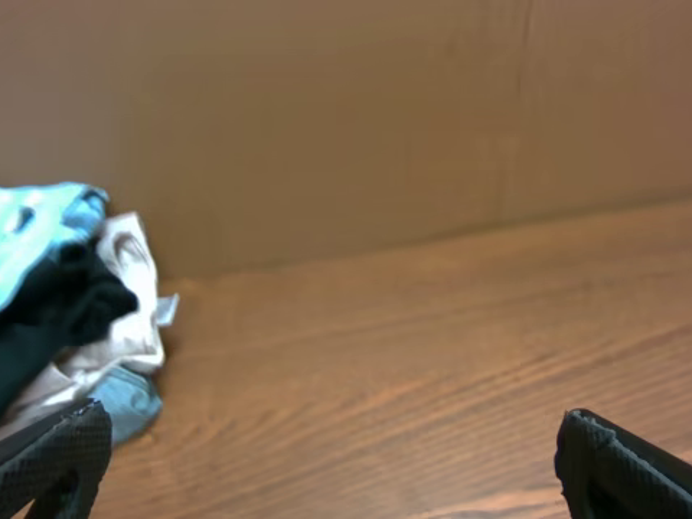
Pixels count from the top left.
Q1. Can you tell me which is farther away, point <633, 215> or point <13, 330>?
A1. Point <633, 215>

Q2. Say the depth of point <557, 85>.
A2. Approx. 59.3 cm

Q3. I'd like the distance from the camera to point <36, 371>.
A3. Approx. 32.6 cm

